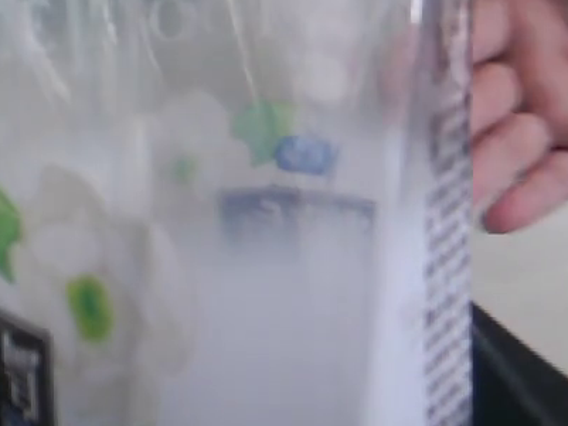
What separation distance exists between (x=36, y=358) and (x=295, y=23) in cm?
5.1

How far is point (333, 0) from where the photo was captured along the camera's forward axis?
0.080 metres

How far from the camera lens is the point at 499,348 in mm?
99

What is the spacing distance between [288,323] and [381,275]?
1.2 centimetres

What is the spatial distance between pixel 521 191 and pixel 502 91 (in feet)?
0.106

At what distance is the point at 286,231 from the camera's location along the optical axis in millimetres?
80

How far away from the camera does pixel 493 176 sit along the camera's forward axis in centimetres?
22.3

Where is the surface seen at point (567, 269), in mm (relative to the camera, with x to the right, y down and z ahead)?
(151, 29, 390)

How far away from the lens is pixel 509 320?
376mm

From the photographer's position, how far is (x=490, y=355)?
0.096m

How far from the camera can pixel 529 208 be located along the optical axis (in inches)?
8.83

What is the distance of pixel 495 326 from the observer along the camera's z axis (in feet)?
0.343

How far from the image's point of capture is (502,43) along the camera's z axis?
0.726ft

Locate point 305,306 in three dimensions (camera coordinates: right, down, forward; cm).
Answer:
(0.2, 1.1, 8.1)

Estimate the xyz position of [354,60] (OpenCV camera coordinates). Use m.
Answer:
(0.008, -0.018, 0.080)

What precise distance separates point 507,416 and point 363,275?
0.082 ft

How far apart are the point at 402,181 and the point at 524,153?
0.511ft
